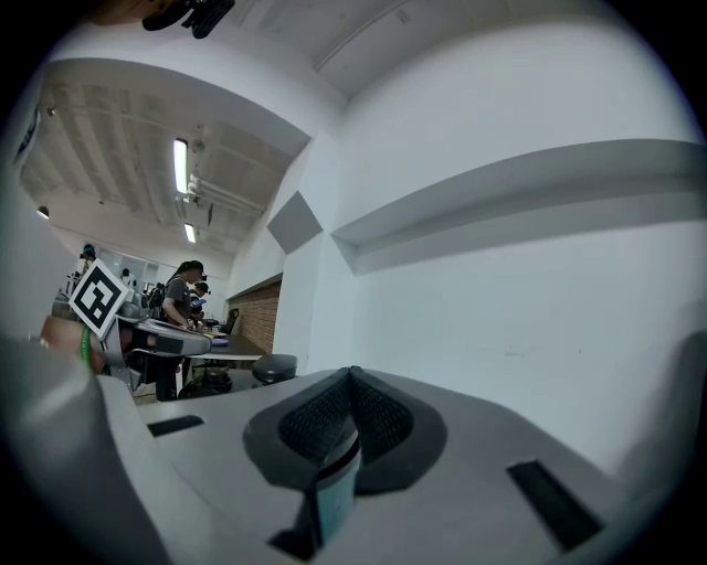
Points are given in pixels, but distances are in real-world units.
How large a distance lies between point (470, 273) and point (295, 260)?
0.749m

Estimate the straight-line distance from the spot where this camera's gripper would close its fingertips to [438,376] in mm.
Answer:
458

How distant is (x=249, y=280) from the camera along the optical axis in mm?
1899

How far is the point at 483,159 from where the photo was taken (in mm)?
281

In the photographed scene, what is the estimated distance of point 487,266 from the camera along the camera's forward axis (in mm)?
389

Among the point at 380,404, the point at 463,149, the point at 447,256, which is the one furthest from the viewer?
the point at 447,256

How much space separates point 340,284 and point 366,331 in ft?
0.730

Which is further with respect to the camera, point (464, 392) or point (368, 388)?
point (464, 392)

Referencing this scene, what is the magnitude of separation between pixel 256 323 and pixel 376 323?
162.8 centimetres

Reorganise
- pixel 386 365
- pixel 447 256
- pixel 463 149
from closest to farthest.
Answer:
pixel 463 149
pixel 447 256
pixel 386 365

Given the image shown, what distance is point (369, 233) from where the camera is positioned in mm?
667

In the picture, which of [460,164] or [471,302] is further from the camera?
[471,302]

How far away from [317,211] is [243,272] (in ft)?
7.798

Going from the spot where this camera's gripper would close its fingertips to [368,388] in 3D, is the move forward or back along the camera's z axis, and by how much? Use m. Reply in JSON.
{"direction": "back", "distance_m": 0.020}

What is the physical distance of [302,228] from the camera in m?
0.734

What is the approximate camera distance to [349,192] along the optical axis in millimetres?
639

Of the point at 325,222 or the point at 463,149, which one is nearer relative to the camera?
the point at 463,149

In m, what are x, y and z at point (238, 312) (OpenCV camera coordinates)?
(-1.875, 0.430, 2.396)

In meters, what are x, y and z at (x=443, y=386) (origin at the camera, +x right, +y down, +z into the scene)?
(0.261, 0.289, 0.402)

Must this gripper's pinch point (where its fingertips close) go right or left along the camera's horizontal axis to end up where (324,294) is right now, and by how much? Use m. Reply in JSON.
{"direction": "left", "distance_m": 0.104}

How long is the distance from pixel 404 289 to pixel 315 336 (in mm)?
362

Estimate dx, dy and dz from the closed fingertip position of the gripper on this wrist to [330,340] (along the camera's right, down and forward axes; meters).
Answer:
(-0.079, 0.158, 0.525)

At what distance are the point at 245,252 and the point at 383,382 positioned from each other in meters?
3.337

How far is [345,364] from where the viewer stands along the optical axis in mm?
663

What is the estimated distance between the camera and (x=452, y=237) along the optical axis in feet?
1.563

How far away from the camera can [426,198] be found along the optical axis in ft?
1.425

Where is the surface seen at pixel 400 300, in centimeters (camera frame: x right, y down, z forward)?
(16.8, 5.0, 57.1)
